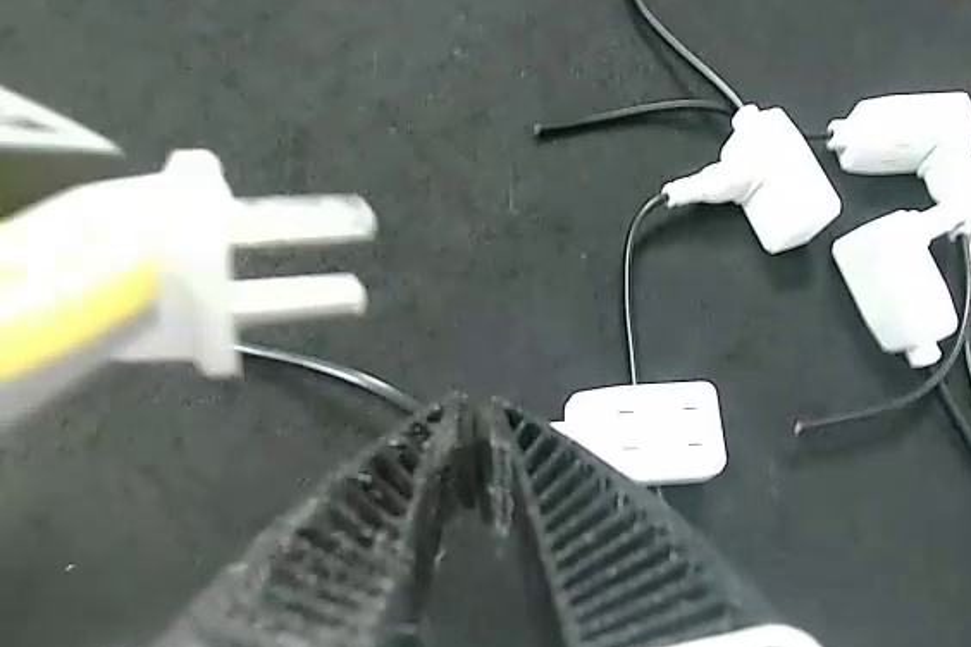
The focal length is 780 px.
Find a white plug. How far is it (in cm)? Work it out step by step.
Pixel: (766, 171)
Edges: (720, 152), (809, 240)
Span in pixels = √((809 − 720)² + (240 − 152)²) = 125 px
Physical span ≈ 5.0 cm
Depth = focal length × physical span ÷ span in pixels = 780 × 5.0 ÷ 125 = 31.2 cm
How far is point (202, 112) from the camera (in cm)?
28.8
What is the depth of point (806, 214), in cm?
29.7
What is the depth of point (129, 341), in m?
0.074
